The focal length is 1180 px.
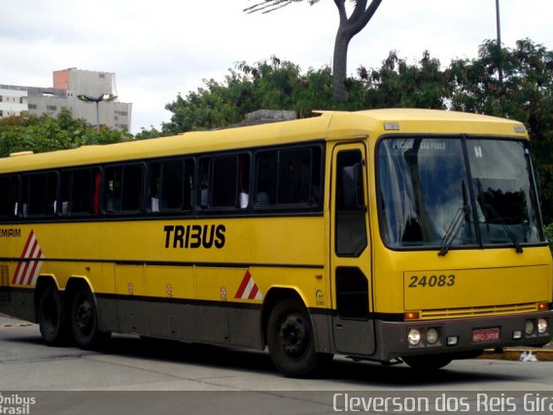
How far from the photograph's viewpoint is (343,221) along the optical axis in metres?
13.7

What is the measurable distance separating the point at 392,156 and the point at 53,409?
15.3 feet

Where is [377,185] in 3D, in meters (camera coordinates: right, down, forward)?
(1.14, -0.25, 13.26)

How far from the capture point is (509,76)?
32378 mm

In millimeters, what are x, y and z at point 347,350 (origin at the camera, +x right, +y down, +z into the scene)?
(814, 1639, 13500)

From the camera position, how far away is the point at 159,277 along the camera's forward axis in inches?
685

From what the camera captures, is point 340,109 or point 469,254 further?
point 340,109

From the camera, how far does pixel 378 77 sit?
3735 centimetres

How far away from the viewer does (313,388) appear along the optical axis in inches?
522

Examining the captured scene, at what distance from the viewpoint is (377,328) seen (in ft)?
42.8

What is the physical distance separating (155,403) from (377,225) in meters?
3.14

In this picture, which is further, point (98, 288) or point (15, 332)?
point (15, 332)

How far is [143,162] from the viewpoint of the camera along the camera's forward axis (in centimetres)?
1811

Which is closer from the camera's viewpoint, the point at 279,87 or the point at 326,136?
the point at 326,136

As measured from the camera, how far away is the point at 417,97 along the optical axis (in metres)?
33.9

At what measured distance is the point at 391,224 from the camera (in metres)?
13.2

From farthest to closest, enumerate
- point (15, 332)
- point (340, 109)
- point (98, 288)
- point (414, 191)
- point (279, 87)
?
point (279, 87)
point (340, 109)
point (15, 332)
point (98, 288)
point (414, 191)

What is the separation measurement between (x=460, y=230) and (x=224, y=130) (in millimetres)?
4342

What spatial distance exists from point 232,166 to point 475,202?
3.72 meters

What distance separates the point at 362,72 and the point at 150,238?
68.9 feet

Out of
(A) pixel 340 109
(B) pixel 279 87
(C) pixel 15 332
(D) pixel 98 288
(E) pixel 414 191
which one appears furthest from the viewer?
(B) pixel 279 87

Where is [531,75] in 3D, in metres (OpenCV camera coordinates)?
(6.83, -3.55, 31.58)

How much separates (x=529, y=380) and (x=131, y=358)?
6.87m
